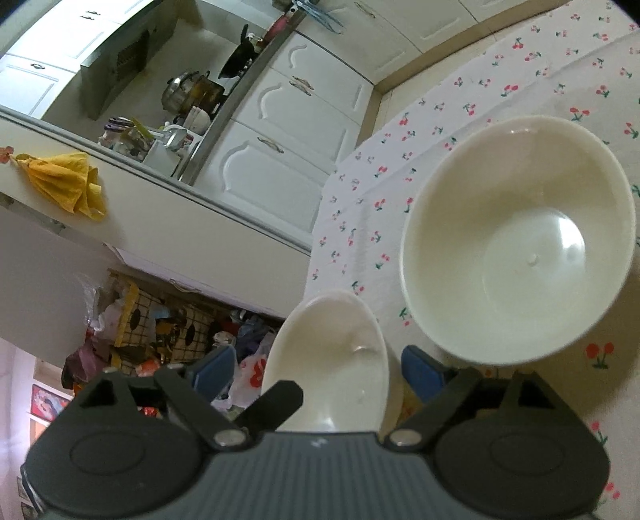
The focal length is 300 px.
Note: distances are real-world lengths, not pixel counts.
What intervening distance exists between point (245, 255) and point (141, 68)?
1.414 metres

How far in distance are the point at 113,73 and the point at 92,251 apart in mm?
890

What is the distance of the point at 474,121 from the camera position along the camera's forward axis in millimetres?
180

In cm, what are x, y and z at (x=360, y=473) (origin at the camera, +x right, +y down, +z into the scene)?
(0.8, 3.7, 4.9)

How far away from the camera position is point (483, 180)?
0.132 metres

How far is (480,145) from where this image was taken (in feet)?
0.406

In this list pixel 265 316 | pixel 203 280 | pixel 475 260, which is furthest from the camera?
pixel 265 316

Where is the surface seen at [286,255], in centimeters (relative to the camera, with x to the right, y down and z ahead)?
(-9.7, -7.2, 85.2)

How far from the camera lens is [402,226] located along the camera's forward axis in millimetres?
214

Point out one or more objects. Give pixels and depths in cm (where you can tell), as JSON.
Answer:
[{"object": "smaller cream bowl", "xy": [332, 360]}, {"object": "large cream bowl", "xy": [520, 240], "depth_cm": 12.8}, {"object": "yellow cloth", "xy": [68, 184]}]

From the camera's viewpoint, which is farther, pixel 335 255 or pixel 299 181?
pixel 299 181

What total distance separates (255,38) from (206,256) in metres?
1.389

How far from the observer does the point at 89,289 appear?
1.001m

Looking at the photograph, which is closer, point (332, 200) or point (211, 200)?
point (332, 200)

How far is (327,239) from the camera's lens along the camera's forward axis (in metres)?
0.299

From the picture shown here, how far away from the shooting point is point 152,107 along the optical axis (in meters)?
1.190

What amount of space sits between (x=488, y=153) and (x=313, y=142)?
1.197 metres

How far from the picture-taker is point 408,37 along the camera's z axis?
3.467ft
